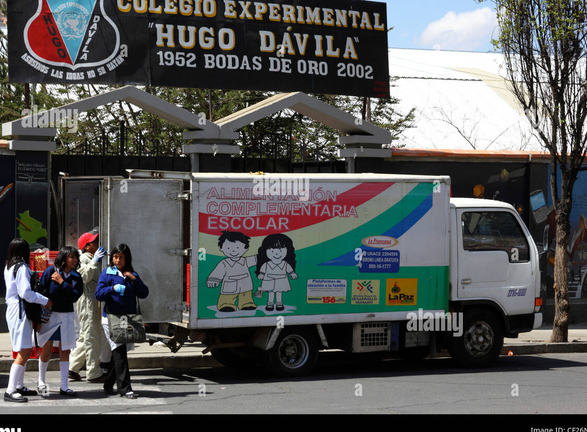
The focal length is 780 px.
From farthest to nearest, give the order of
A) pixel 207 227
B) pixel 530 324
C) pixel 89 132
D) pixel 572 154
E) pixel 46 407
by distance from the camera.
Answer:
1. pixel 89 132
2. pixel 572 154
3. pixel 530 324
4. pixel 207 227
5. pixel 46 407

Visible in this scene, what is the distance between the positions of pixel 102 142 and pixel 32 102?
7989 millimetres

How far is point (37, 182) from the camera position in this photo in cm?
1254

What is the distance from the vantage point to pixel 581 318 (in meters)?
16.4

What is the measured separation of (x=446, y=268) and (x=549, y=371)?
2.17 m

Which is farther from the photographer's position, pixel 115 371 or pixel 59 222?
pixel 59 222

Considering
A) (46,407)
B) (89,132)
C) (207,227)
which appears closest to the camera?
(46,407)

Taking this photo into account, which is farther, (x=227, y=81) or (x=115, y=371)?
(x=227, y=81)

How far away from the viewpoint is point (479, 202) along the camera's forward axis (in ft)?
36.7

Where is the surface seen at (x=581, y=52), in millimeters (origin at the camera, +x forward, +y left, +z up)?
(13134, -4842, 2744)

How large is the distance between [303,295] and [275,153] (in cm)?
531

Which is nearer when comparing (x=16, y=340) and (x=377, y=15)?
(x=16, y=340)

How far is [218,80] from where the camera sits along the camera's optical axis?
14.0 metres

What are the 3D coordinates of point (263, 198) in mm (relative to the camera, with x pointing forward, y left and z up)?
(9775, 378, 220)

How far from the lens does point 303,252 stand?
994 centimetres

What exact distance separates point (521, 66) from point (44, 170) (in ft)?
27.0

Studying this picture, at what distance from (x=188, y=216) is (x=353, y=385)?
290cm

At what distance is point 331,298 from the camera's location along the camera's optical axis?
10.1m

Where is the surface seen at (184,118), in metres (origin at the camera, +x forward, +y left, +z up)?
(13.14, 1.85, 1.65)

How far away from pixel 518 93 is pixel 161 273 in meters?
7.46

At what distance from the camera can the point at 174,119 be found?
13.2 metres

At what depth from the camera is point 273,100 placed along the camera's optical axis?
46.5ft

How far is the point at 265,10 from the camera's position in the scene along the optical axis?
1431cm
